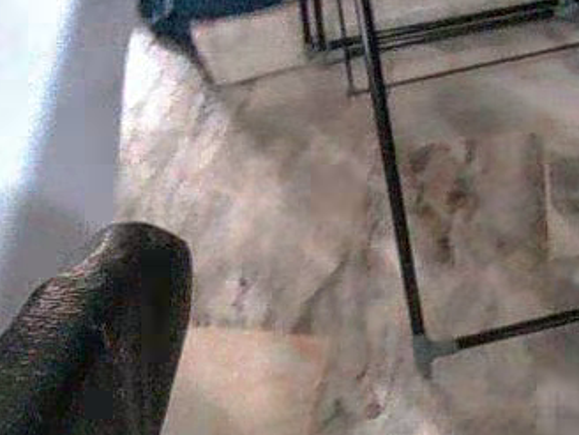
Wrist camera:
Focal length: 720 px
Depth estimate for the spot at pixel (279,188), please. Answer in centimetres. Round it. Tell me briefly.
Relative to the camera, the spot at pixel (279,188) sits at a depth of 116 centimetres.
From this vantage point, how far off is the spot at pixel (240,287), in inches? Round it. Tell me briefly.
In this image, the depth of the spot at pixel (240,287) is roughly 41 inches.
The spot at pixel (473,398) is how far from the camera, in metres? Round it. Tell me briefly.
Relative to the camera, the spot at pixel (473,398) sits at a depth of 0.84 metres.
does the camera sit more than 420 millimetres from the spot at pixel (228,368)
yes
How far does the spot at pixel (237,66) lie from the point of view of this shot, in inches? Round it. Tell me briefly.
From where the picture was taken, the spot at pixel (237,66) is about 53 inches away.
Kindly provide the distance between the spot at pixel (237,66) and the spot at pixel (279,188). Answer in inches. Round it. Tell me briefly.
From the spot at pixel (237,66) to the spot at pixel (279,188) it is 12 inches.
